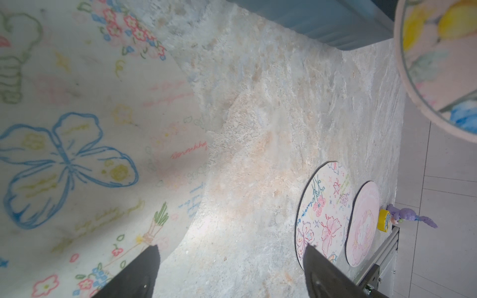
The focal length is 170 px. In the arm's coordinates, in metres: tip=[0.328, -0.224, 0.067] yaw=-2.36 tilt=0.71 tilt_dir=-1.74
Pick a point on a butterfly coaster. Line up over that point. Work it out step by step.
Butterfly coaster: pixel (64, 155)
Spot straight below the gripper: (196, 213)
Gap right in the image ≈ -0.076 m
Gap up in the image ≈ 0.050 m
Image right, in the arm's axes = (cos(yaw), sin(yaw)) = (cos(-2.36), sin(-2.36)) = (-0.710, -0.704)
Image up, in the arm's axes = (-sin(yaw), cos(yaw)) = (0.704, -0.710)
Move = gap right × image right + gap up × image up = -0.076 × (-0.710, -0.704) + 0.050 × (0.704, -0.710) = (0.089, 0.018) m
Target = tip + move = (0.328, -0.224) + (0.089, 0.018) = (0.417, -0.206) m
Length of the move = √(0.089² + 0.018²) = 0.091 m
Already lined up (within 0.02 m)? 0.091 ≥ 0.02, so no
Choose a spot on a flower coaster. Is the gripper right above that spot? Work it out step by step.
Flower coaster: pixel (322, 213)
Spot straight below the gripper: (196, 213)
Gap right in the image ≈ 0.205 m
Gap up in the image ≈ -0.052 m
Image right, in the arm's axes = (cos(yaw), sin(yaw)) = (cos(-2.36), sin(-2.36)) = (-0.710, -0.704)
Image up, in the arm's axes = (-sin(yaw), cos(yaw)) = (0.704, -0.710)
Move = gap right × image right + gap up × image up = 0.205 × (-0.710, -0.704) + (-0.052) × (0.704, -0.710) = (-0.182, -0.107) m
Target = tip + move = (0.328, -0.224) + (-0.182, -0.107) = (0.146, -0.331) m
Length of the move = √((-0.182)² + (-0.107)²) = 0.211 m
Lined up (within 0.02 m)? 0.211 ≥ 0.02, so no
